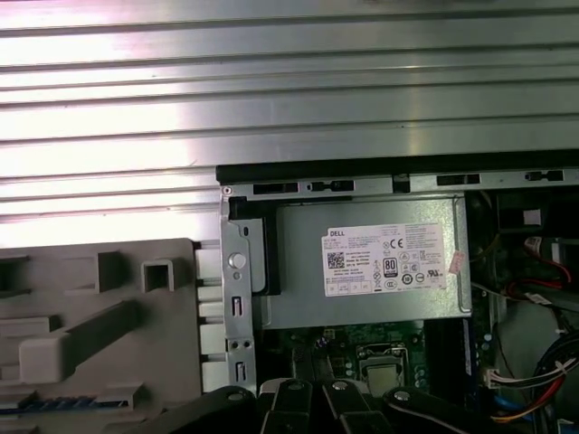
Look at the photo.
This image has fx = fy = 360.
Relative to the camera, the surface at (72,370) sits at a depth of 24 cm.
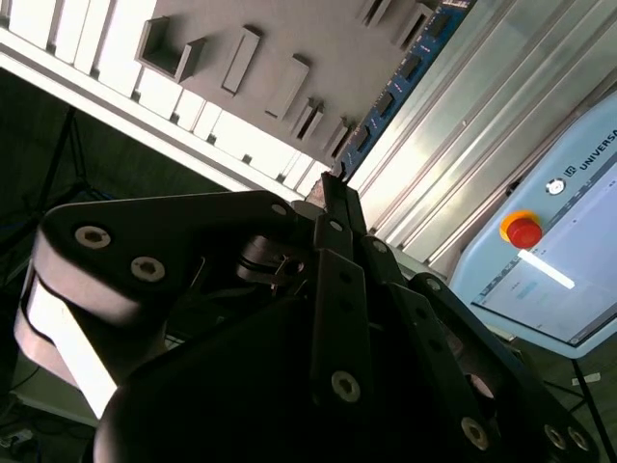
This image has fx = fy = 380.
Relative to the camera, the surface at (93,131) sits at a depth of 123 cm.
